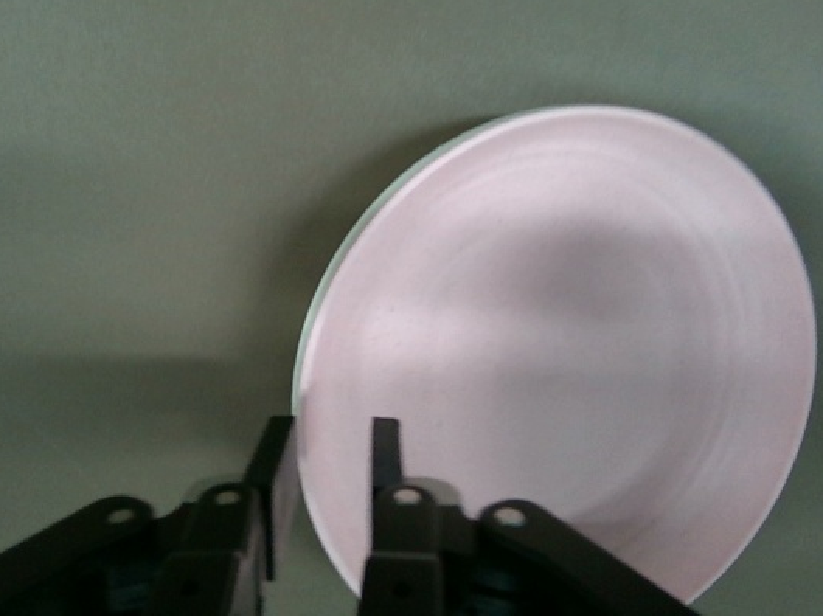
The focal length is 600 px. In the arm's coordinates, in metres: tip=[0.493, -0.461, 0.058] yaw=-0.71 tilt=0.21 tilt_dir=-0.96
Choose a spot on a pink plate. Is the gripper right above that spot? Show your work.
Pink plate: at (573, 304)
Going straight down, the gripper lands at: (319, 433)
Offset right in the image ≈ 0.095 m
Offset up in the image ≈ 0.033 m
Image right, in the arm's axes = (cos(yaw), sin(yaw)) = (cos(-0.71), sin(-0.71)) = (0.758, -0.652)
Image up, in the arm's axes = (-sin(yaw), cos(yaw)) = (0.652, 0.758)
Move = offset right × image right + offset up × image up = 0.095 × (0.758, -0.652) + 0.033 × (0.652, 0.758) = (0.094, -0.037) m
New position = tip + move = (0.493, -0.461) + (0.094, -0.037) = (0.587, -0.498) m
Distance to move = √(0.094² + (-0.037)²) = 0.101 m
Lined up (within 0.02 m)? 0.101 ≥ 0.02, so no
